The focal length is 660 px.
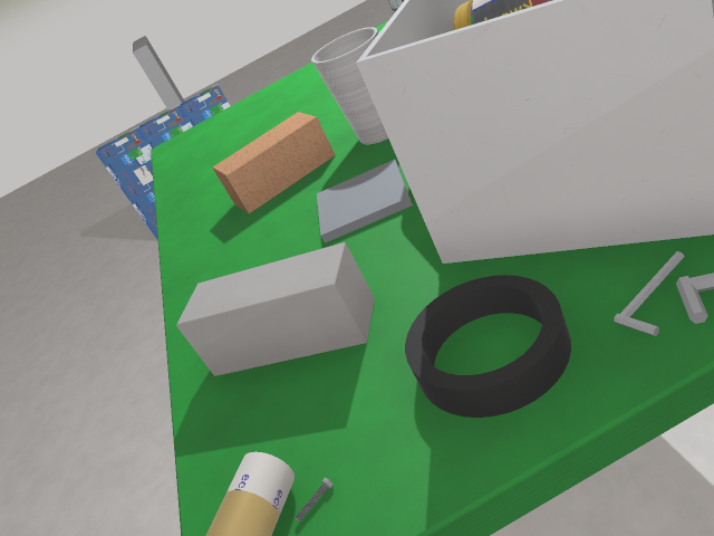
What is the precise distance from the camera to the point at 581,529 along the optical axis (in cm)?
108.2

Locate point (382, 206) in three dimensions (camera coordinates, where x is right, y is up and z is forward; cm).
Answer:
(2.3, 5.7, 60.3)

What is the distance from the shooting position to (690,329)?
0.365m

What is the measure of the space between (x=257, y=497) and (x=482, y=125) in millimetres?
263

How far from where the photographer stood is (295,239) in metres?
0.642

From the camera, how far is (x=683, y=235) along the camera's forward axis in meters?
0.422

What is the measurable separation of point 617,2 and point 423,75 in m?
0.117

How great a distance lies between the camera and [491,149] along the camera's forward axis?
1.407ft

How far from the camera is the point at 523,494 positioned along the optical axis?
342 mm

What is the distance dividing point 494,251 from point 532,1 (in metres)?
0.179

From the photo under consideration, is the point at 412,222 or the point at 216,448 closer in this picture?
the point at 216,448

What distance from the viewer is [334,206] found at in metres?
0.643

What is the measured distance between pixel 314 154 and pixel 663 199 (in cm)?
42.6

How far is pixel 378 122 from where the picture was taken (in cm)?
72.7

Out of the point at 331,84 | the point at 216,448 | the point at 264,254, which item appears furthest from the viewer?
the point at 331,84

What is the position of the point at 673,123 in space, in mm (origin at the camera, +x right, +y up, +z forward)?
(182, 83, 377)

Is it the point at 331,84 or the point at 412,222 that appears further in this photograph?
the point at 331,84
